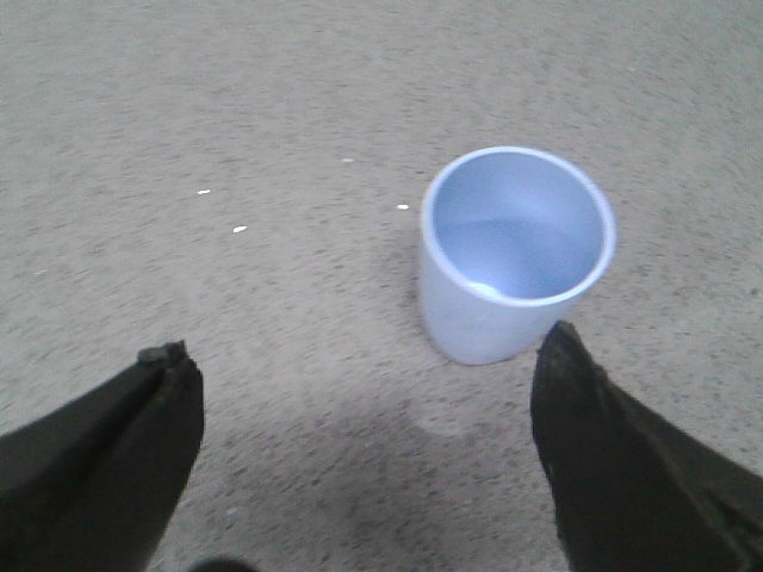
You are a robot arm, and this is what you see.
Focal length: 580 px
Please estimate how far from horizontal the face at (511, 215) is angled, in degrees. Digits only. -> 90
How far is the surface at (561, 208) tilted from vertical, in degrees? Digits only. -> 7
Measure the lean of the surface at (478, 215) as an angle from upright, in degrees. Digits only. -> 1
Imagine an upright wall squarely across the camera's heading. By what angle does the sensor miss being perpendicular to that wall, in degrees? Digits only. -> 28
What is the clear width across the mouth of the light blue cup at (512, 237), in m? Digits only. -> 0.07
